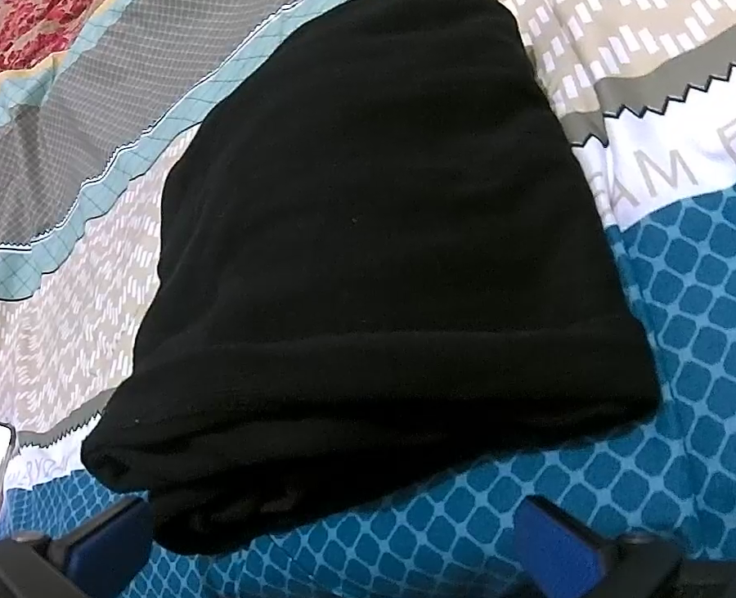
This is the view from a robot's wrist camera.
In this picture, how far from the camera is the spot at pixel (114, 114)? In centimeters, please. around 72.0 centimetres
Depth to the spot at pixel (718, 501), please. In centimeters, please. around 13.8 centimetres
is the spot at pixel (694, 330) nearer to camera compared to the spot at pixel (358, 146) yep
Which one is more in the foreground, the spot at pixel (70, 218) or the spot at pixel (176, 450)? the spot at pixel (176, 450)
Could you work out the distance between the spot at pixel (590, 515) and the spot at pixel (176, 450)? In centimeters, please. around 14.3 centimetres
